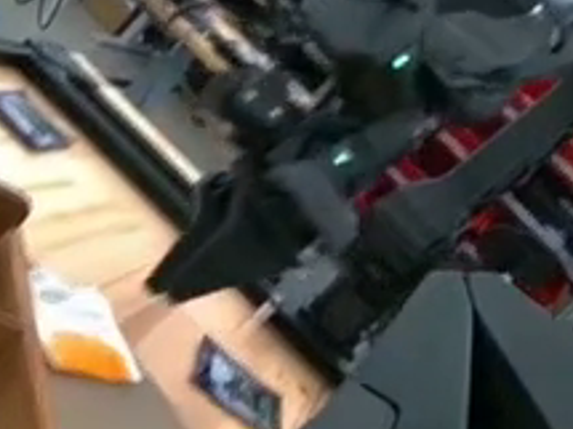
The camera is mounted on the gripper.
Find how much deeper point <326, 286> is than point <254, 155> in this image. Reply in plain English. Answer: 258mm.
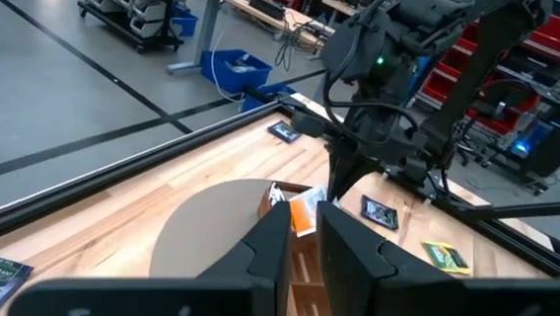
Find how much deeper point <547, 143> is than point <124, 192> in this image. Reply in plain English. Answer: 2767mm.
